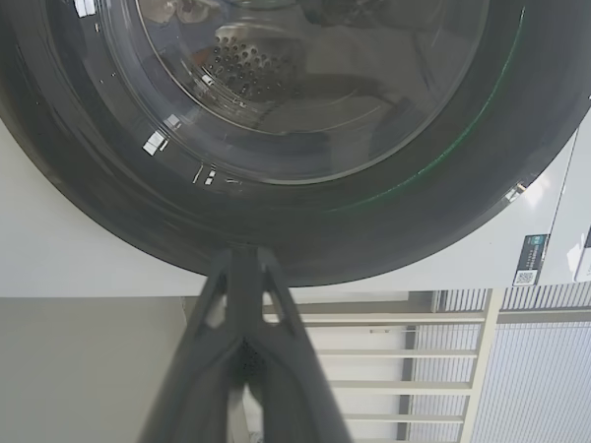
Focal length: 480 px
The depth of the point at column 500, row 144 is 38.9 cm.
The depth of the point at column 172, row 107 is 43.1 cm.
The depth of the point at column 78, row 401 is 90.8 cm.
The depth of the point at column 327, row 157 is 44.0 cm.
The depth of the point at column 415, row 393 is 208.7 cm.
